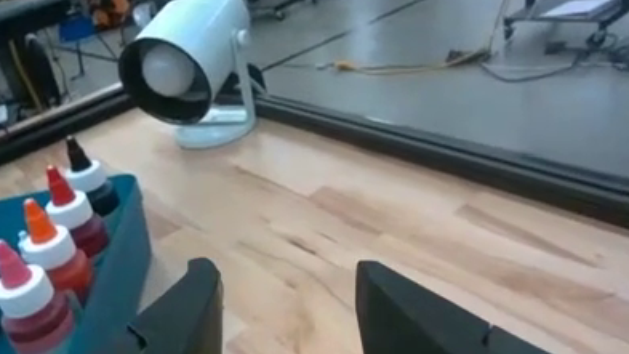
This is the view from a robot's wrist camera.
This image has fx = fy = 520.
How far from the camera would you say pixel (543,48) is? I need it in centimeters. 301.9 centimeters
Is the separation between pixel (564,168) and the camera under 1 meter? Yes
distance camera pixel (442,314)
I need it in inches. 3.2 inches
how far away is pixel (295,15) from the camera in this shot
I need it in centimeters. 448.7 centimeters
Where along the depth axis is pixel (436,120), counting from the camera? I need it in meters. 2.495 meters
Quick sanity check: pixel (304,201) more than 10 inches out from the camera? Yes
